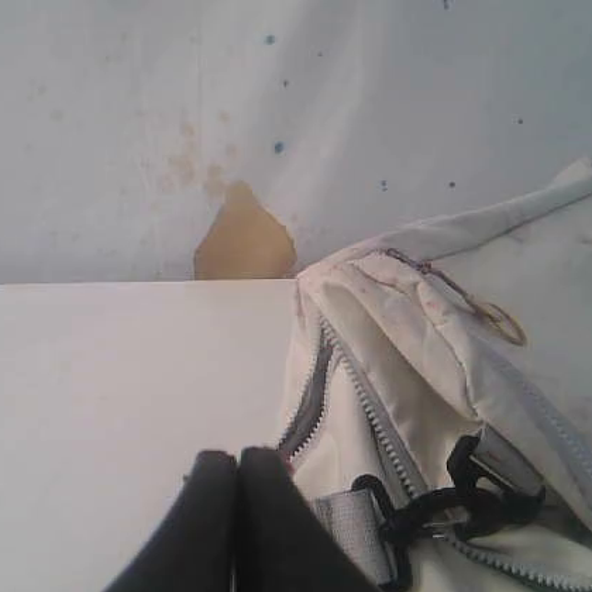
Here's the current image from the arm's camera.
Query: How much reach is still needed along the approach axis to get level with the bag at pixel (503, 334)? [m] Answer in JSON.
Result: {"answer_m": 0.215}
